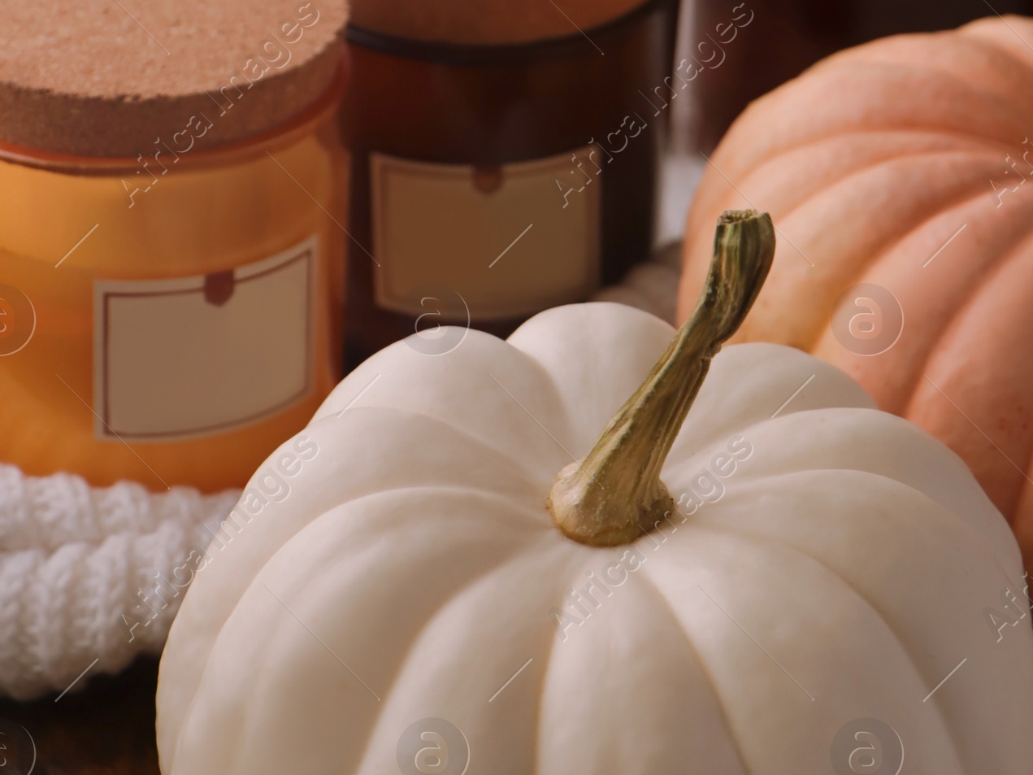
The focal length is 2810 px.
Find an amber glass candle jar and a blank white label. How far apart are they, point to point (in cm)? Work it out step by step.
Amber glass candle jar: pixel (494, 60), depth ~ 49.3 cm
Blank white label: pixel (486, 234), depth ~ 50.3 cm
Gap across the image ~ 3.1 cm
Depth gap = 50.3 - 49.3 = 1.0 cm
Total distance = sqrt(gap across the image**2 + depth gap**2) = sqrt(3.1**2 + 1.0**2) = 3.3 cm
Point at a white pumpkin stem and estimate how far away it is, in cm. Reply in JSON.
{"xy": [663, 400], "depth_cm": 39.8}
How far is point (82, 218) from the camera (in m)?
0.445
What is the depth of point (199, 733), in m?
0.396
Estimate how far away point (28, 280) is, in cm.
45.2
